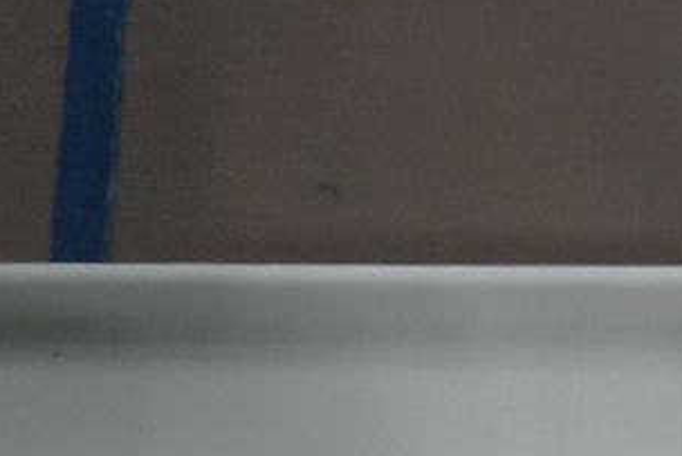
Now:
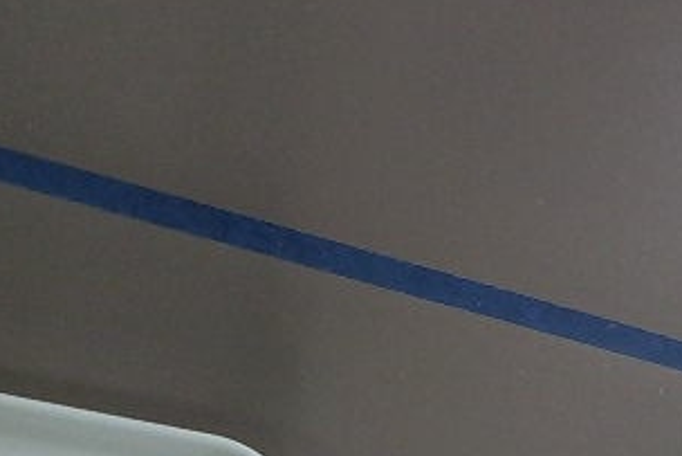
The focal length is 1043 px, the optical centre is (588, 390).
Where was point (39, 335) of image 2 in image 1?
[669, 175]
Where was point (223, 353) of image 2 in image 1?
out of view
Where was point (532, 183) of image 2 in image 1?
out of view
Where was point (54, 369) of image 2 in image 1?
out of view
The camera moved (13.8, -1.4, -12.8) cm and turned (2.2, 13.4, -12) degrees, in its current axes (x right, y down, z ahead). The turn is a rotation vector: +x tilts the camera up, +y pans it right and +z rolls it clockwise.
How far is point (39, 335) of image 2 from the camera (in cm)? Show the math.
Match in image 1: (669, 175)
Lens distortion: small
Without the rotation = (669, 175) rotated by (-2.2, -13.4, 12) degrees = (465, 211)
Shift in x = 465 - 39 = 426 px
Pixels from centre = 465 - 588 = -123 px
Depth = (focal length × move right - pixels from centre × move ahead) / shift = (1043 × 13.8 - (-123) × (-12.8)) / 426 = (14393.4 - 1574.4) / 426 = 12819 / 426 = 30.1 cm
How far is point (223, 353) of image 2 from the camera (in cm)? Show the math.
Match in image 1: out of view, so can't triangulate
Depth by eye ≈ 31.2 cm
